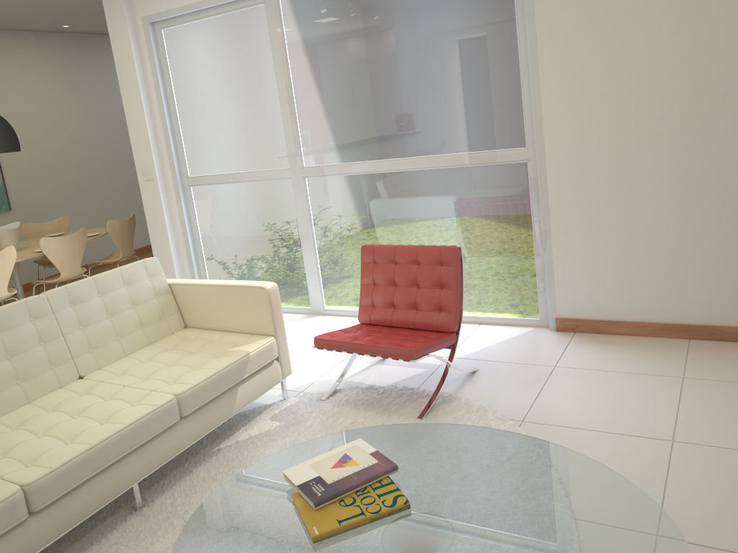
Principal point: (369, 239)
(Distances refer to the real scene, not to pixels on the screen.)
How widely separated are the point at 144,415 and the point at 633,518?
81.6 inches

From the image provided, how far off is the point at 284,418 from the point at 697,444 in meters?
2.10

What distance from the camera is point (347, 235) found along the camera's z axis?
517 centimetres

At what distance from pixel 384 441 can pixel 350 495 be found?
0.39 meters

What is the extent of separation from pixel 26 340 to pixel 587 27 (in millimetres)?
3622

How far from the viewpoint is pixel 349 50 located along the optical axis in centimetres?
477

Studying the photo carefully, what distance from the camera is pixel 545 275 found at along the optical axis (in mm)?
4425

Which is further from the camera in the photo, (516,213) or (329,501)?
(516,213)

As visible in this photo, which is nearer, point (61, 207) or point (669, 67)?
point (669, 67)

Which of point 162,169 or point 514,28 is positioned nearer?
point 514,28

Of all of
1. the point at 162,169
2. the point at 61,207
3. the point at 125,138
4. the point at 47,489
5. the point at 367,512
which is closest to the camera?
the point at 367,512

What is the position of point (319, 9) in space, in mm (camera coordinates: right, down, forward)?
(-372, -1729, 4810)

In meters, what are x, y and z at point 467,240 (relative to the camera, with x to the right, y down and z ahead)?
(0.72, 0.01, 4.66)

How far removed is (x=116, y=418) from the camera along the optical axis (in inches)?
114

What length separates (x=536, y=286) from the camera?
4487 mm

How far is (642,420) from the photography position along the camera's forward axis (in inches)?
123

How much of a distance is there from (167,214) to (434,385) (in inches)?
130

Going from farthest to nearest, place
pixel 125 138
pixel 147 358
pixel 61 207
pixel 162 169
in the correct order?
pixel 125 138 > pixel 61 207 > pixel 162 169 > pixel 147 358

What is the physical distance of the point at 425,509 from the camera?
6.61 feet

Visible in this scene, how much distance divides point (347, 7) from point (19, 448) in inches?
139

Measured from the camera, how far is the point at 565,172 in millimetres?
4142

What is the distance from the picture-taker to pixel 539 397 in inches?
138

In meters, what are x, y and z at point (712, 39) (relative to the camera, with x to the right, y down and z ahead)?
(1.93, -1.12, 3.58)
